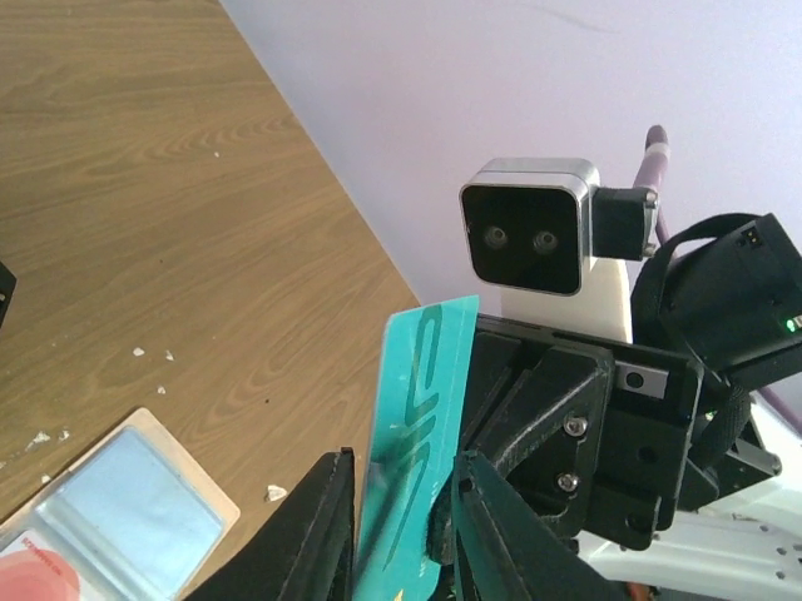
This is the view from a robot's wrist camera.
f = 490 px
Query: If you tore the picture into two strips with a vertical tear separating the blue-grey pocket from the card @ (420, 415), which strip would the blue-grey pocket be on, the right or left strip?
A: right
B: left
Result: B: left
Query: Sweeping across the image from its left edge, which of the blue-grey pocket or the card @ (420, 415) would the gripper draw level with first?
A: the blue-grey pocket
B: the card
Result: A: the blue-grey pocket
